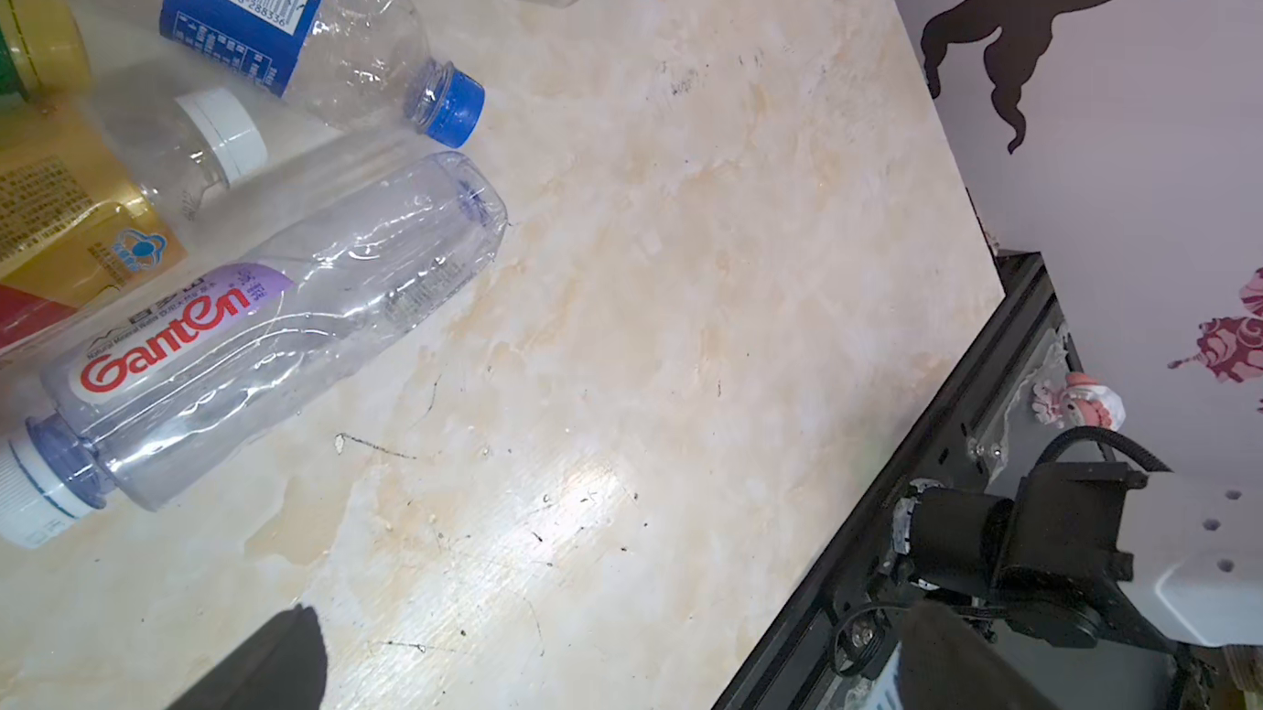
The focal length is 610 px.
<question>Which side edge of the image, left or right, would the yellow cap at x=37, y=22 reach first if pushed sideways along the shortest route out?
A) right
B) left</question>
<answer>B</answer>
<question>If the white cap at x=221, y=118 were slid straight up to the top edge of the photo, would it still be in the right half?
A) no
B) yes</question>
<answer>A</answer>
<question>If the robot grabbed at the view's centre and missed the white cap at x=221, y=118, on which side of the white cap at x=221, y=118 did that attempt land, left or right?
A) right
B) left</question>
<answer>A</answer>
